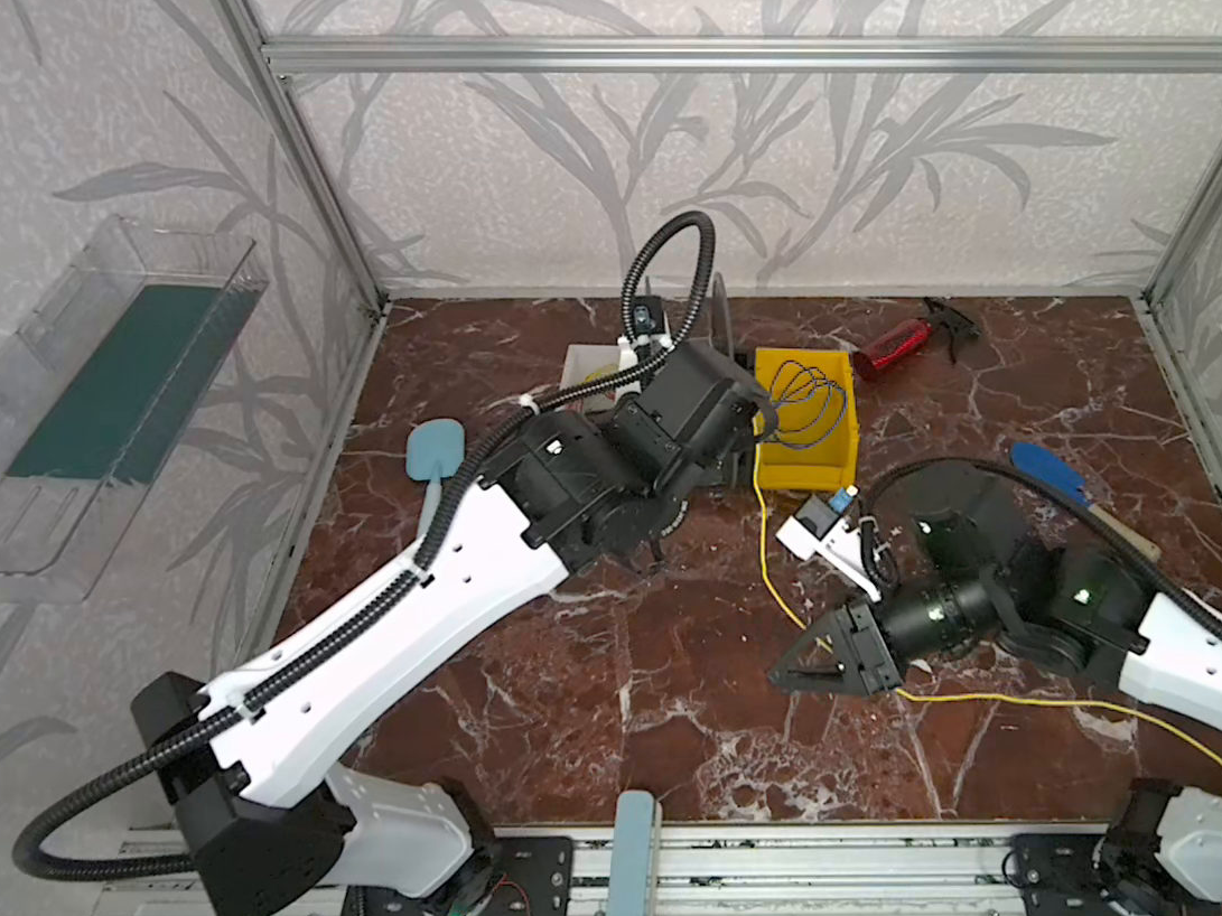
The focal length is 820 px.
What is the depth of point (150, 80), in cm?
81.5
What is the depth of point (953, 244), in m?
1.23
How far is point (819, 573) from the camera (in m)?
0.95
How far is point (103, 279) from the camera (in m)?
0.75
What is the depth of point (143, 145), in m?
0.80
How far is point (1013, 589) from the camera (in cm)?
55.6
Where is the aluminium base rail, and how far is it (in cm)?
(941, 915), 74.3 cm
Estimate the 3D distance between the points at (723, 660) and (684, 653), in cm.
4.2
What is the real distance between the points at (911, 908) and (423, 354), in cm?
89.1
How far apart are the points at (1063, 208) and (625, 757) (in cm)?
91.4
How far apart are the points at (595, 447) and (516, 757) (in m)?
0.52
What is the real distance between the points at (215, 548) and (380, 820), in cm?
52.9
